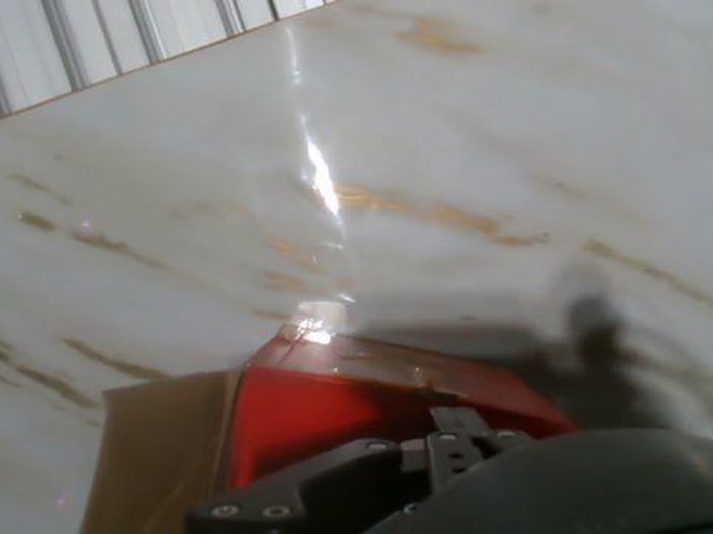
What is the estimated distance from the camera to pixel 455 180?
366 mm

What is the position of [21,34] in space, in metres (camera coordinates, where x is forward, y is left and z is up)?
(0.361, 0.181, 0.126)

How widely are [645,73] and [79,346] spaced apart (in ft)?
1.116

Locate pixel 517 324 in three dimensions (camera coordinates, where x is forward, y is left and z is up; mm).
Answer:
(368, -88, -31)

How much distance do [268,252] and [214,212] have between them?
36 millimetres

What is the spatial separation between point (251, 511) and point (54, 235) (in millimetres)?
301

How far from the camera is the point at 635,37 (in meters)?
0.366

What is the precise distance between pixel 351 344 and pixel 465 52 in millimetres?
169

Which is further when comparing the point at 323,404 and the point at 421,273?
the point at 421,273

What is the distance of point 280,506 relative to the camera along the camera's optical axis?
0.109m

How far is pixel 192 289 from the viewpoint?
0.365 m

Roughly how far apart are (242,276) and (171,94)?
0.106 m

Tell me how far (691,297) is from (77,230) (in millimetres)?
334

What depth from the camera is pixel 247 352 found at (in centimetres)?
36.7

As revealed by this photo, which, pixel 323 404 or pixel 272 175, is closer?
pixel 323 404

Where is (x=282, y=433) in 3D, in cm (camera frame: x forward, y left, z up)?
(22.3, 2.4, -5.6)

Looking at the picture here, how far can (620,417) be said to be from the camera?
370 mm

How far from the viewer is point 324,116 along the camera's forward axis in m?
0.364

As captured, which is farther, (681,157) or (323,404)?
(681,157)

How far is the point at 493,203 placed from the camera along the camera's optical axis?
1.202ft

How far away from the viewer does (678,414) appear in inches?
14.57
